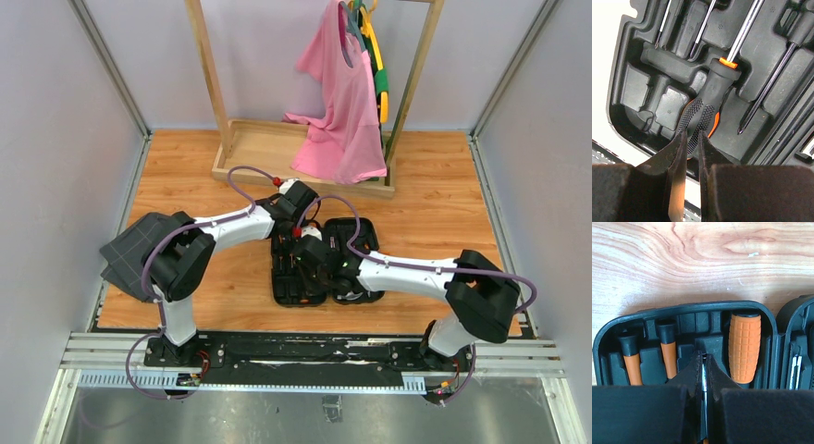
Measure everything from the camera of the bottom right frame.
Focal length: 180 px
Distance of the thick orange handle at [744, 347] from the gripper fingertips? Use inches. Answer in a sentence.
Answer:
Measured at the fingertips, my distance to the thick orange handle at [744, 347] is 1.3 inches.
